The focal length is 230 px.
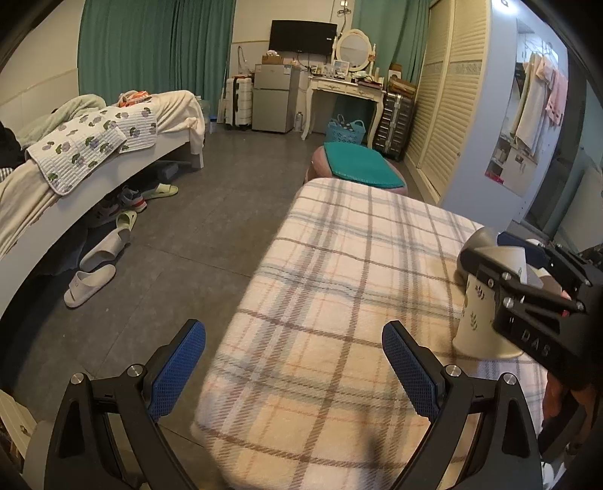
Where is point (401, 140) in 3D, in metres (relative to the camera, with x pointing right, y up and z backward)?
(1.110, 1.199, -1.957)

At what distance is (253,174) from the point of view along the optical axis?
1.501m

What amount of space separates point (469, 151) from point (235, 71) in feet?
9.032

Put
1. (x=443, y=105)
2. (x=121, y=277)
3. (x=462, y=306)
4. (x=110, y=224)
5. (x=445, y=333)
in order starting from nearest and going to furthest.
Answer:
(x=445, y=333) < (x=462, y=306) < (x=121, y=277) < (x=110, y=224) < (x=443, y=105)

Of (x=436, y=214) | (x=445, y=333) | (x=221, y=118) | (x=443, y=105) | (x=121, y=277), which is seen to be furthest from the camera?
(x=221, y=118)

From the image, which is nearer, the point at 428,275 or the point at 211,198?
the point at 428,275

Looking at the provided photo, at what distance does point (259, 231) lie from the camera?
1.066 m

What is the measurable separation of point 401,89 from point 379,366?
2.476 m

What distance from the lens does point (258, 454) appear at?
3.97 inches

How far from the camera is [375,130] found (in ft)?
6.461

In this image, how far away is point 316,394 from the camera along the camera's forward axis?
134 mm

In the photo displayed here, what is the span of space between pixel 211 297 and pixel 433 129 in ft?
6.612

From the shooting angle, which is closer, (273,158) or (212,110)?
(273,158)

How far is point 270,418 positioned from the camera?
0.119 m

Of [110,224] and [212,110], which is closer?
[110,224]

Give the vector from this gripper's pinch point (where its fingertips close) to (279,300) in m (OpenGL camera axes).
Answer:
(-0.010, 0.000, -0.056)

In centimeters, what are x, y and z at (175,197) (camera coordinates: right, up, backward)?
(-69.6, 36.0, -122.5)

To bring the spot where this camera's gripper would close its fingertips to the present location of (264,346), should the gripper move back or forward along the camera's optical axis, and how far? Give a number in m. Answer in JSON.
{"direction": "forward", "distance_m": 0.026}

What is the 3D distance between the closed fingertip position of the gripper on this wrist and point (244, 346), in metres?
0.050

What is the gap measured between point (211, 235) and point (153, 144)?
23.66 inches

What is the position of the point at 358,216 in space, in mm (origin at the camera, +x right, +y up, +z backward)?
(84, 53, -287)

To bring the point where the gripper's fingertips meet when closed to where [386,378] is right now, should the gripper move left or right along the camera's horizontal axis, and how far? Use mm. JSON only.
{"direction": "right", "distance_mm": 68}

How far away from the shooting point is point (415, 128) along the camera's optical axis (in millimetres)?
1881

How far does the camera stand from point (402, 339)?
0.090 metres

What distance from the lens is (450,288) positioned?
212 mm

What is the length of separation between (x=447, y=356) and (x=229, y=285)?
772mm
